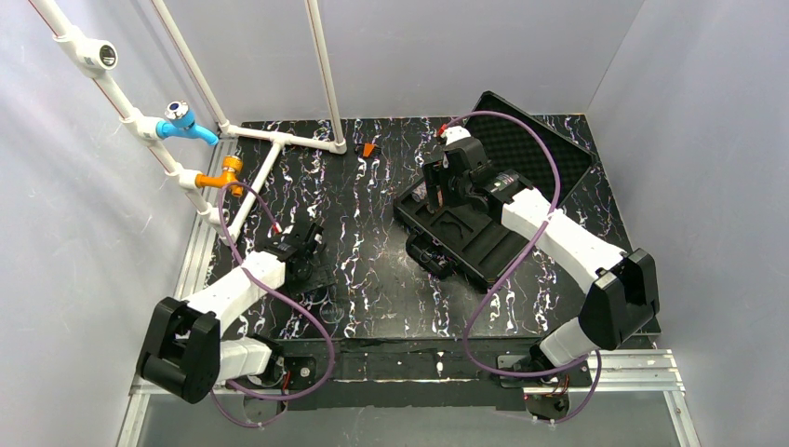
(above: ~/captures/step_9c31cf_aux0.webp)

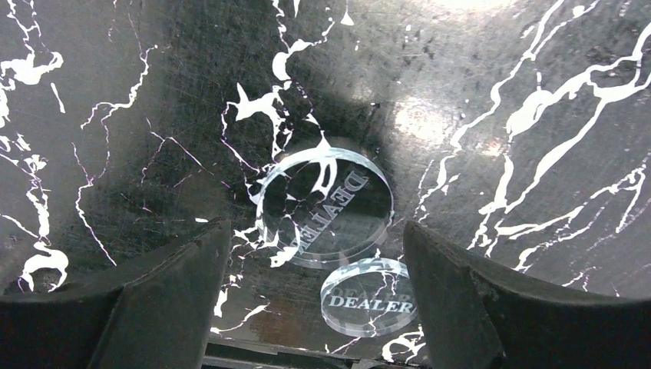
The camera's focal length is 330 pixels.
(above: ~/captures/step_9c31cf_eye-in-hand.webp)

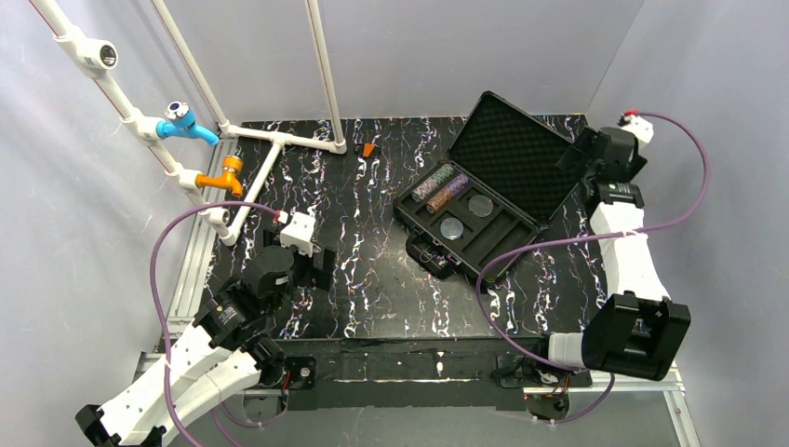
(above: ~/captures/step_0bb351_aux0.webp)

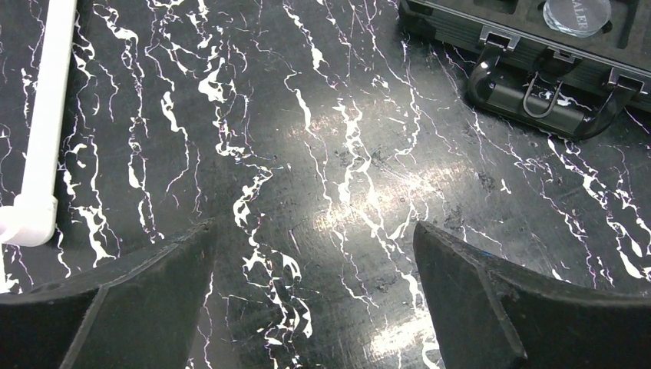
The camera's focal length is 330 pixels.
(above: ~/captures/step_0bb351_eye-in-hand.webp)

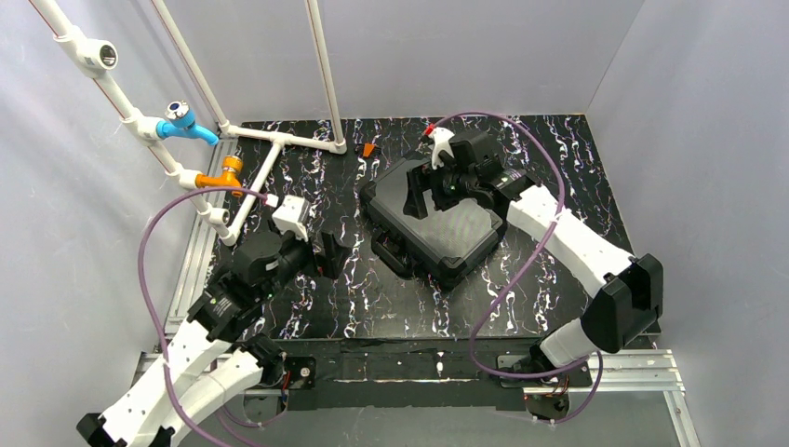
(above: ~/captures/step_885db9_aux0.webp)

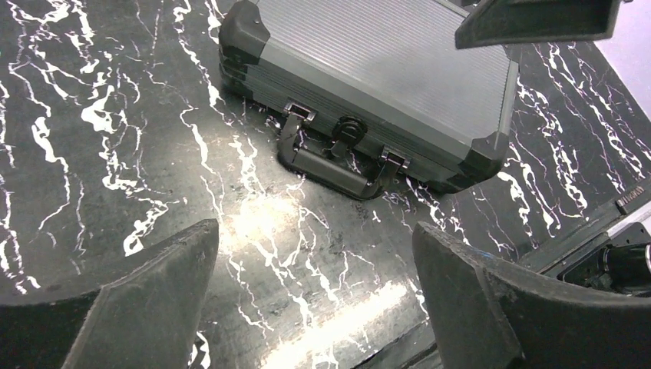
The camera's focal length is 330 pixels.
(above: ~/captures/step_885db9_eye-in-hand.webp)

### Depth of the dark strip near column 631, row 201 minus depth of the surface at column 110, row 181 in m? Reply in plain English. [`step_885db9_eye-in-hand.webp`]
The dark strip near column 631, row 201 is farther from the camera than the surface at column 110, row 181 by 0.192 m.

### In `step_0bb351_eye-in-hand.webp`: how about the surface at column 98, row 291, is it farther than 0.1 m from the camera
no

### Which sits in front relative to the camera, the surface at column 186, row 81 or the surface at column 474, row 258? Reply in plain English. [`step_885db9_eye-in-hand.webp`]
The nearer to the camera, of the surface at column 186, row 81 and the surface at column 474, row 258, is the surface at column 474, row 258.

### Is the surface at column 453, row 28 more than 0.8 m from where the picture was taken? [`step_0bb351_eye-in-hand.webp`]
no

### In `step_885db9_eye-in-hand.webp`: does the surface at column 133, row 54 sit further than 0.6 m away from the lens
no

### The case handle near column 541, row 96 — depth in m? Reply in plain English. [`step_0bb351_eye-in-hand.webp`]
Seen from the camera, the case handle near column 541, row 96 lies at a depth of 0.351 m.

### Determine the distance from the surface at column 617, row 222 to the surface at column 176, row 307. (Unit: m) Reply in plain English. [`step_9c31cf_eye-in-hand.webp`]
The distance separating the surface at column 617, row 222 and the surface at column 176, row 307 is roughly 0.213 m.

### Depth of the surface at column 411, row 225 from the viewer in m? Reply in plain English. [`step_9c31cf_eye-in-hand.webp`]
The surface at column 411, row 225 sits 0.139 m from the camera.

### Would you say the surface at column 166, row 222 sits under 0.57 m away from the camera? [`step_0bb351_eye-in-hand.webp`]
yes

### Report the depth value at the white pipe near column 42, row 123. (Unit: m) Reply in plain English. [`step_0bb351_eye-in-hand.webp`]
Measured from the camera, the white pipe near column 42, row 123 is 0.347 m away.

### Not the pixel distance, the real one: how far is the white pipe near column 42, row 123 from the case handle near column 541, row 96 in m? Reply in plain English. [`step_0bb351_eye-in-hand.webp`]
Going straight from the white pipe near column 42, row 123 to the case handle near column 541, row 96 covers 0.532 m.

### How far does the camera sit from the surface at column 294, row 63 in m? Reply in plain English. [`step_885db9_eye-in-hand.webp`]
The distance from the camera to the surface at column 294, row 63 is 0.326 m.

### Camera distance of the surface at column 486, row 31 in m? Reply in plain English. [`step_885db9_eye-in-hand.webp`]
Along the camera's viewing axis, the surface at column 486, row 31 is 0.205 m out.

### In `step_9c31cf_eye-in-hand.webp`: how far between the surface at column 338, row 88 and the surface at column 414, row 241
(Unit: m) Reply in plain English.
Measured point to point, the surface at column 338, row 88 and the surface at column 414, row 241 are 0.067 m apart.

